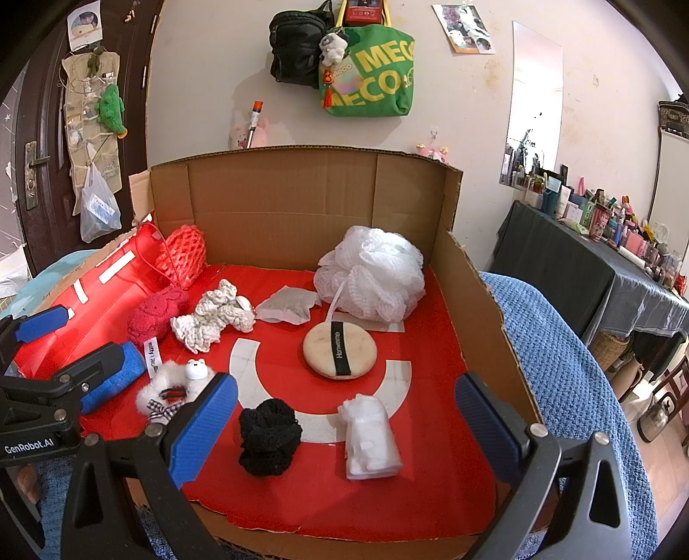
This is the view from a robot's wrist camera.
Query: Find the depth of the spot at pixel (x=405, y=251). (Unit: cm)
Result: 21.4 cm
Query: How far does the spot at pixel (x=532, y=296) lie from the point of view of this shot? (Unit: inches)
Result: 11.6 in
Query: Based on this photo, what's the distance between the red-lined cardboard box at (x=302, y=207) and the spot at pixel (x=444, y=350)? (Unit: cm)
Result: 18.8 cm
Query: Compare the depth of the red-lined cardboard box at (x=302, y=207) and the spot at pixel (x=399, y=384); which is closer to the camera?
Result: the spot at pixel (x=399, y=384)
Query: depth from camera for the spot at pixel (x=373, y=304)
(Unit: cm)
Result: 20.5 cm
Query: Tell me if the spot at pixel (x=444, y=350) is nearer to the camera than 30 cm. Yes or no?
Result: yes
